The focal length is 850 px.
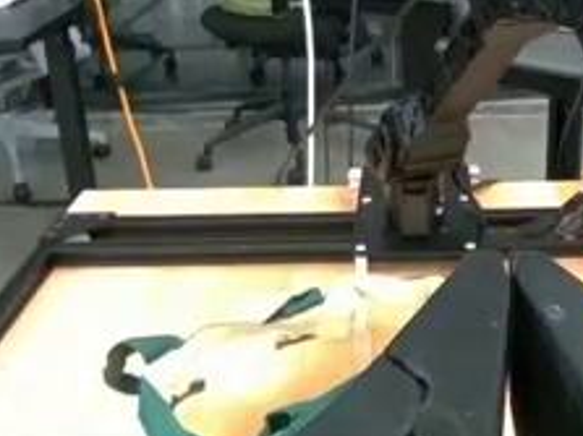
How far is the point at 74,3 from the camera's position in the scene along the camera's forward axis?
2321 millimetres

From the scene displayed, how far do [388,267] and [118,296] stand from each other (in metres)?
0.254

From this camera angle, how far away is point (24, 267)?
870mm

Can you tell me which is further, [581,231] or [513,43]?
[581,231]

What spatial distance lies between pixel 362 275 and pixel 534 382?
738 millimetres

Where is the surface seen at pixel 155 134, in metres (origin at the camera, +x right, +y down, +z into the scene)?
(-0.538, -0.347, 3.544)

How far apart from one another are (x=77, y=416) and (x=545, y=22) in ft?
1.483

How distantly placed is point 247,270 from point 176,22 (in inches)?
116.54

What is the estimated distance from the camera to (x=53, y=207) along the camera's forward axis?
3.024 meters

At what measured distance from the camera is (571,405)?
7.2cm

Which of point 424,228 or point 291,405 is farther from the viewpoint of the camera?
point 424,228

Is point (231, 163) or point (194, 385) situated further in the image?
point (231, 163)

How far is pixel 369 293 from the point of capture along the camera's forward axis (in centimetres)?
79.8

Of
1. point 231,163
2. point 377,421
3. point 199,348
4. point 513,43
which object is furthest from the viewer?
point 231,163

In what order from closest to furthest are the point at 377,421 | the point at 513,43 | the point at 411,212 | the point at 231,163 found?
the point at 377,421 < the point at 513,43 < the point at 411,212 < the point at 231,163

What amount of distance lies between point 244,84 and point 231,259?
2881 millimetres

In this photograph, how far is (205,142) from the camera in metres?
3.422

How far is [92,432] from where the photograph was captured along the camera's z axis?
666mm

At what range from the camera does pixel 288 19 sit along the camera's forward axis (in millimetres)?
2730

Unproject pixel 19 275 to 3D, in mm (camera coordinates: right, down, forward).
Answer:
(-252, 52, 856)

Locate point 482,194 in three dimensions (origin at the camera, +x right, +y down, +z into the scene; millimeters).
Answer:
(216, -26, 936)

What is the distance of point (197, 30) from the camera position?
11.962ft

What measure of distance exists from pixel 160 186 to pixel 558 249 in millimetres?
2397
